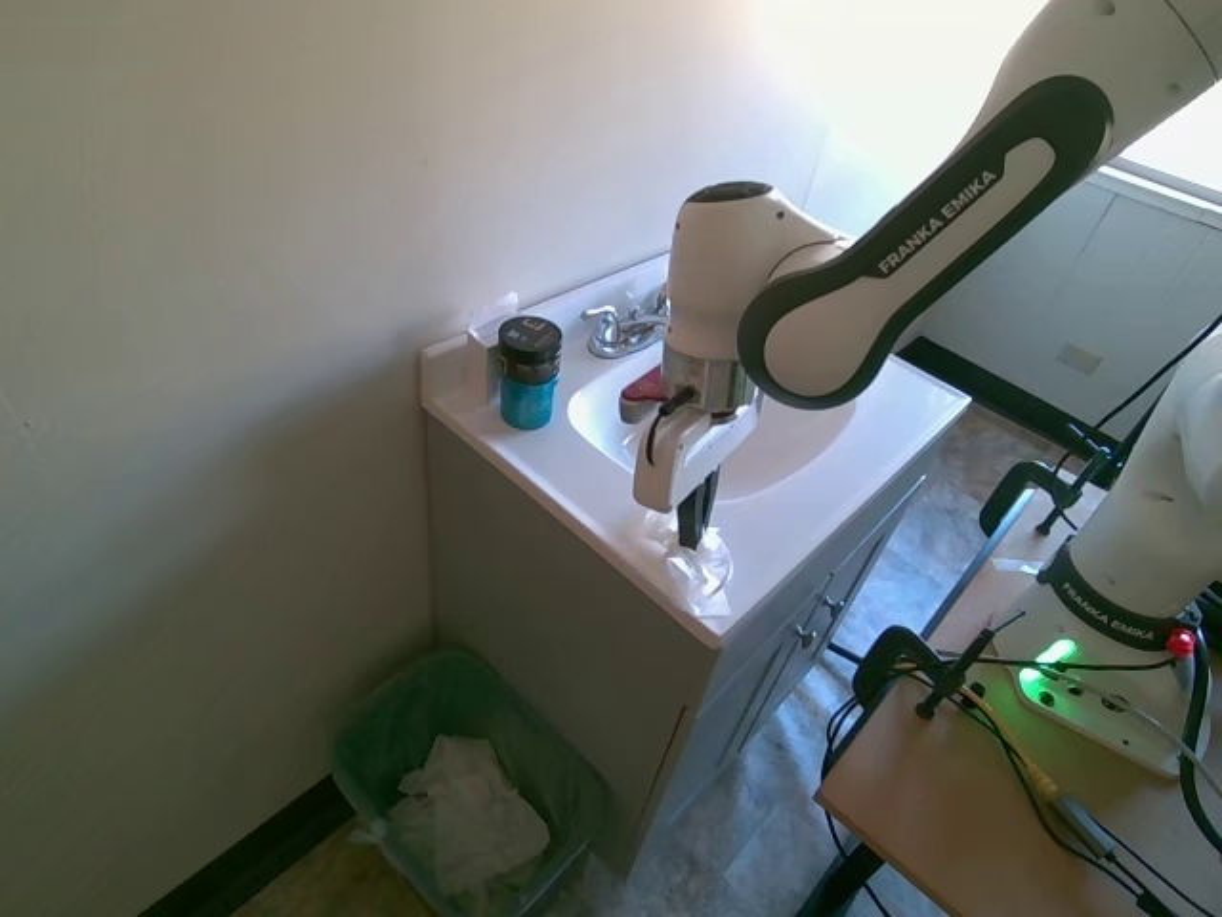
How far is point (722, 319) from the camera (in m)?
0.602
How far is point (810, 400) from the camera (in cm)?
52.3
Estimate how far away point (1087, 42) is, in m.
0.432
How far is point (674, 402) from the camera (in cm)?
62.4
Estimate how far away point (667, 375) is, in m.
0.654
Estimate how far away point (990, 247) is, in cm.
46.1
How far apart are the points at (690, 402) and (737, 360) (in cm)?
5.3
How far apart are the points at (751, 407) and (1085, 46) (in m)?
0.386
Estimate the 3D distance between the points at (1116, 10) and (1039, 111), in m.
0.071
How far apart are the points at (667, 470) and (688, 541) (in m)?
0.161
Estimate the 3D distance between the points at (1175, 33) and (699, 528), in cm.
50.0
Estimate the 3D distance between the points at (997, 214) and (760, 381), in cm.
17.8
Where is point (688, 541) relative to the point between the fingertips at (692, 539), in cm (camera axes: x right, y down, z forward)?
-0.5, 0.1, -0.8
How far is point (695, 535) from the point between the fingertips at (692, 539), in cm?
2.1
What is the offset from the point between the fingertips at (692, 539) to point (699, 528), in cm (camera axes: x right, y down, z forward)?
0.5, -1.4, -2.6
